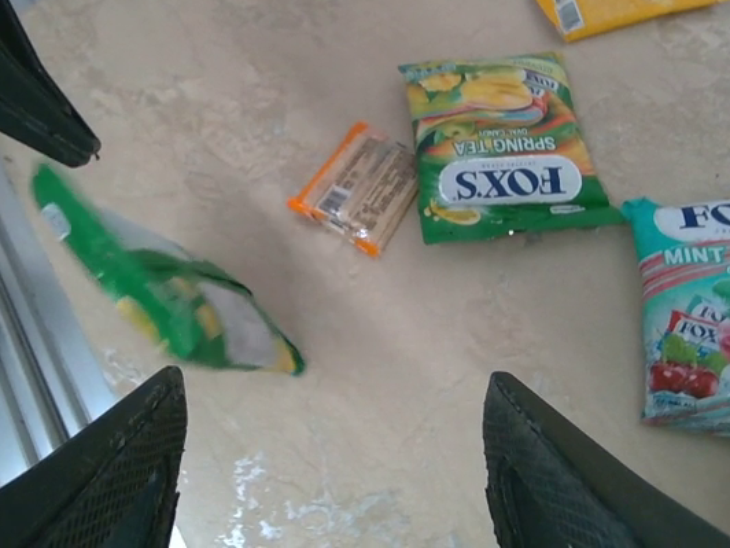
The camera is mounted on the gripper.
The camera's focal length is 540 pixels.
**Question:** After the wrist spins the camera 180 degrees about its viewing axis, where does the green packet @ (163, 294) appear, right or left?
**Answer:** right

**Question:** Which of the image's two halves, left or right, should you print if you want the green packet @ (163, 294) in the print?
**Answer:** left

